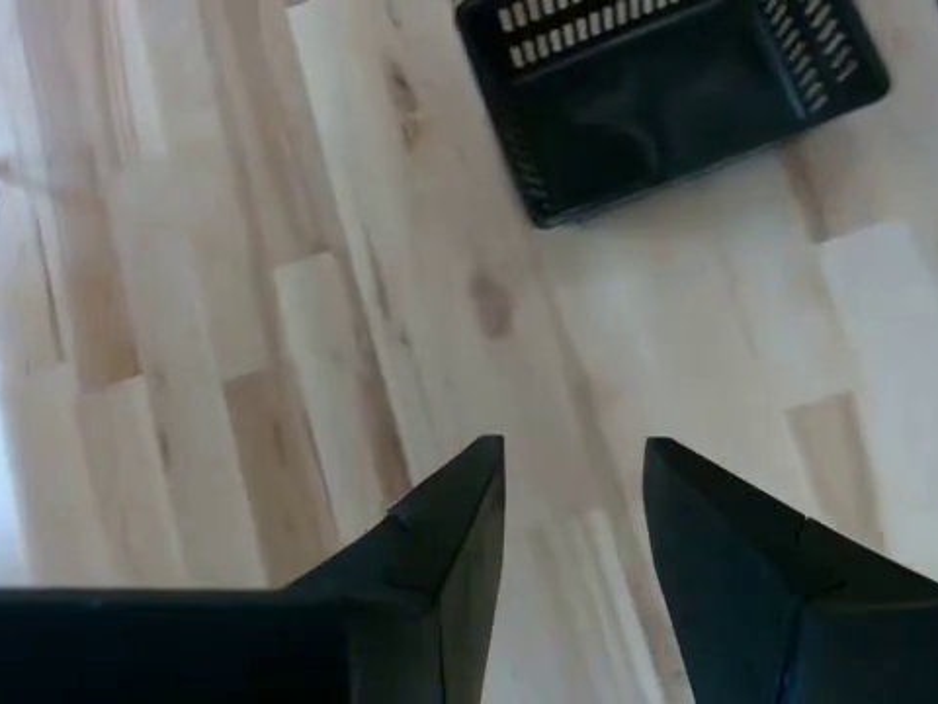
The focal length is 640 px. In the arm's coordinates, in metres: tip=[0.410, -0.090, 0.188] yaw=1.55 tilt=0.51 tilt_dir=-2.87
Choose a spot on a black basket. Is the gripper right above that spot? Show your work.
Black basket: at (638, 88)
Spot straight below the gripper: (619, 454)
Offset right in the picture: about 0.015 m
Offset up in the picture: about 0.188 m
Picture right, in the arm's axes = (cos(yaw), sin(yaw)) = (cos(1.55), sin(1.55)) = (0.021, 1.000)
Picture up, in the arm's axes = (-sin(yaw), cos(yaw)) = (-1.000, 0.021)
Move = offset right * picture right + offset up * picture up = 0.015 * (0.021, 1.000) + 0.188 * (-1.000, 0.021) = (-0.188, 0.019) m
Target = tip + move = (0.410, -0.090) + (-0.188, 0.019) = (0.222, -0.071) m
Length of the move = sqrt((-0.188)^2 + 0.019^2) = 0.189 m
Lined up (within 0.02 m)? 0.189 >= 0.02, so no
